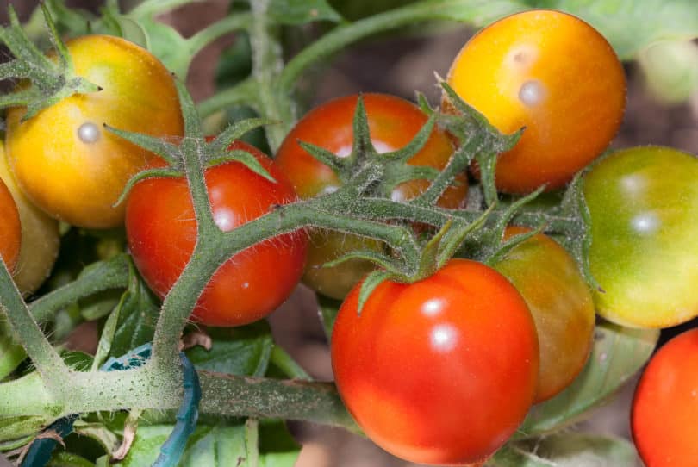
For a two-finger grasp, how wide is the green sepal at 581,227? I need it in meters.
about 0.004 m
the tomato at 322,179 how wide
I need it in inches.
about 1.2 in
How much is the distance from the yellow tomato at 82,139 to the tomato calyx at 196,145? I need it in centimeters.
about 2.6 cm
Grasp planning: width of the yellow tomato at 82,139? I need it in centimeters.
about 2.9 cm
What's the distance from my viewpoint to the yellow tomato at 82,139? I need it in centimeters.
about 19.2 cm
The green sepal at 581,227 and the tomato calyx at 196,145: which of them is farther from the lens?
the green sepal
